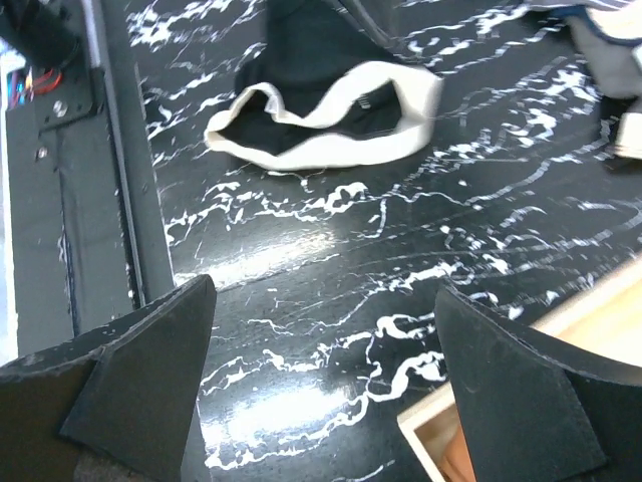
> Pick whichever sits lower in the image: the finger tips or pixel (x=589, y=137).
the finger tips
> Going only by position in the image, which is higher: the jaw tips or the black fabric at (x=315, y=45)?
the black fabric at (x=315, y=45)
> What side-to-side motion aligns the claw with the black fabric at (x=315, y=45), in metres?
left by 0.006 m
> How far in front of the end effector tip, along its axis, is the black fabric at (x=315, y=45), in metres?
0.322 m
